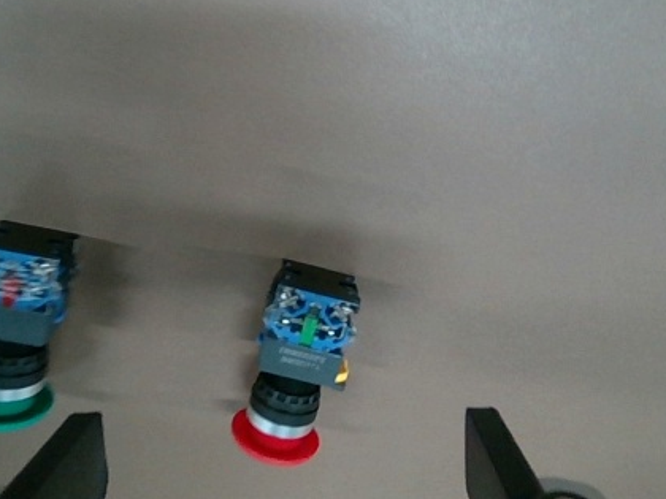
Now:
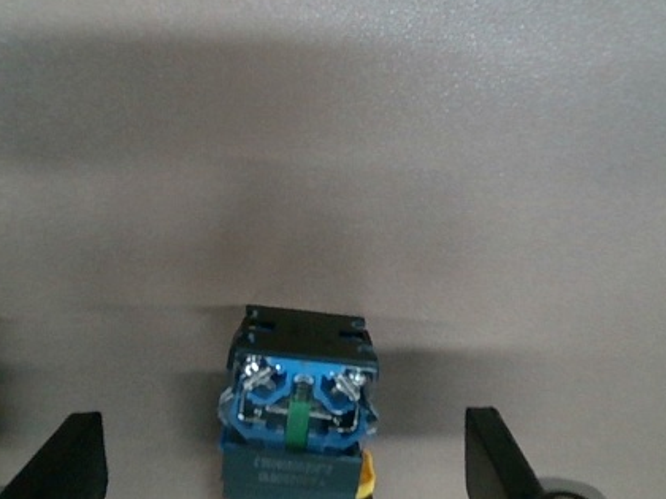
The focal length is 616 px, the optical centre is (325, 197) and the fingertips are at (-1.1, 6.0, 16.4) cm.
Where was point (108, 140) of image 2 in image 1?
[207, 134]
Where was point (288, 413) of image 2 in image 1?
[303, 324]
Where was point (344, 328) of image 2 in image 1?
[342, 280]
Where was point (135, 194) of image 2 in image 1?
[223, 181]
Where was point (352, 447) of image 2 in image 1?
[338, 349]
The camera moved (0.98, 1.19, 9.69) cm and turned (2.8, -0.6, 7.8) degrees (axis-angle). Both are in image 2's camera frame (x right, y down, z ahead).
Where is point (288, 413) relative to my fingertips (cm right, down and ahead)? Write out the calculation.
Match in image 1: (303, 324)
Lens distortion: small
With the camera's turn undone = (303, 324) rotated by (-2.8, 0.6, -7.8) degrees = (329, 357)
Disparity in y = 357 − 413 = -56 px
Pixels from centre = 357 − 197 = 160 px
Depth = (focal length × move down − pixels from centre × move ahead) ÷ disparity = (616 × 1.19 − 160 × 9.69) ÷ (-56) = (733.04 − 1550.4) ÷ (-56) = -817.36 ÷ (-56) = 14.6 cm
Right of the camera = (x − centre x) × depth ÷ focal length = (288 − 325) × 14.6 ÷ 616 = -0.9 cm
Down from the camera = (y − centre y) × depth ÷ focal length = (413 − 197) × 14.6 ÷ 616 = 5.1 cm
Offset = (right, down, depth) − fingertips = (-0.9, 5.1, 14.6) − (-1.1, 6.0, 16.4) = (0.2, -0.9, -1.8) cm
Between the fingers? maybe
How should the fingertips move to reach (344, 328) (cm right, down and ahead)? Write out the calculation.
Match in image 1: (342, 280)
Lens distortion: small
With the camera's turn undone = (342, 280) rotated by (-2.8, 0.6, -7.8) degrees = (362, 307)
Disparity in y = 307 − 328 = -21 px
Pixels from centre = 307 − 197 = 110 px
Depth = (focal length × move down − pixels from centre × move ahead) ÷ disparity = (616 × 1.19 − 110 × 9.69) ÷ (-21) = (733.04 − 1065.9) ÷ (-21) = -332.86 ÷ (-21) = 15.9 cm
Right of the camera = (x − centre x) × depth ÷ focal length = (344 − 325) × 15.9 ÷ 616 = 0.5 cm
Down from the camera = (y − centre y) × depth ÷ focal length = (328 − 197) × 15.9 ÷ 616 = 3.4 cm
Offset = (right, down, depth) − fingertips = (0.5, 3.4, 15.9) − (-1.1, 6.0, 16.4) = (1.6, -2.6, -0.5) cm
Between the fingers? no
